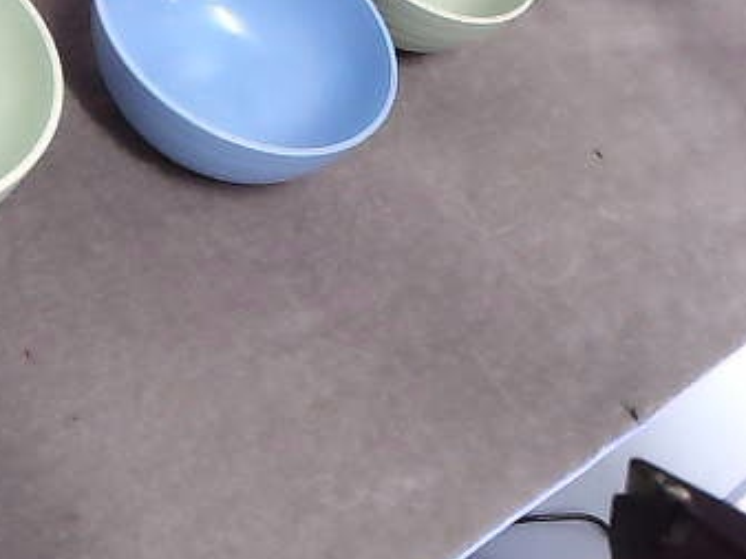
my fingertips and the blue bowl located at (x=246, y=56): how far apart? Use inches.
roughly 14.6 inches
